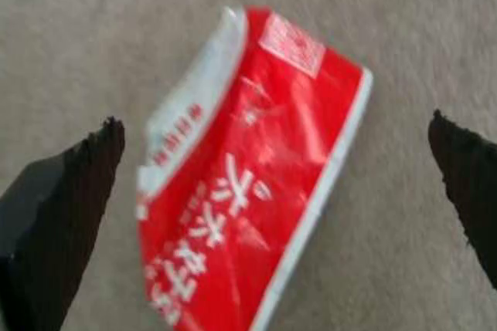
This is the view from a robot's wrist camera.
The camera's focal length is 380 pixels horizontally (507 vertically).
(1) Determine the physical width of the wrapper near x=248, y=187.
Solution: 9.4 cm
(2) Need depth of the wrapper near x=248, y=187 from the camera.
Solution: 21.0 cm
